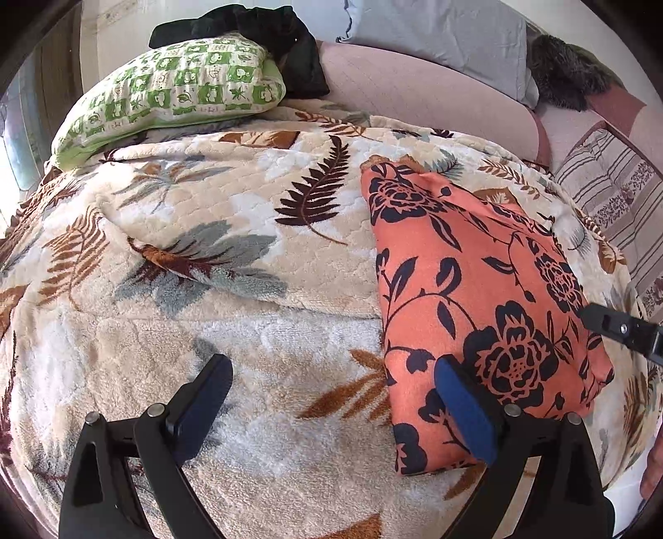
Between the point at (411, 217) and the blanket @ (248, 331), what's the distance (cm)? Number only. 13.6
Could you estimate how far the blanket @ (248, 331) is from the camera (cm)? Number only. 15.5
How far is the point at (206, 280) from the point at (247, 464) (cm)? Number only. 12.0
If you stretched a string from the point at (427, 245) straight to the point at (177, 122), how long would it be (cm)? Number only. 46.2
